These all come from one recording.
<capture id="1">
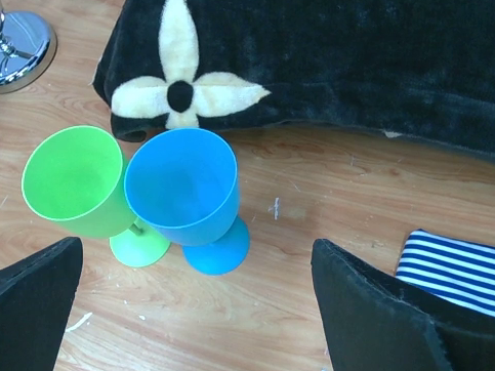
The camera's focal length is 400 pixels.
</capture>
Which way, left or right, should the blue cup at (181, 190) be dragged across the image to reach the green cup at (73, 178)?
left
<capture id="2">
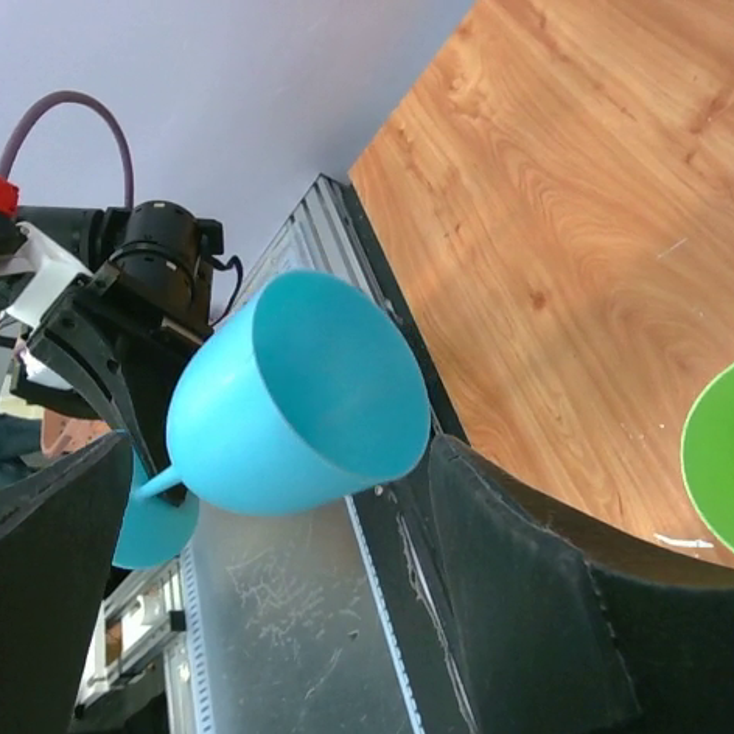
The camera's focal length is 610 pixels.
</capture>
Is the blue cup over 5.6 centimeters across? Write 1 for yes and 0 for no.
1
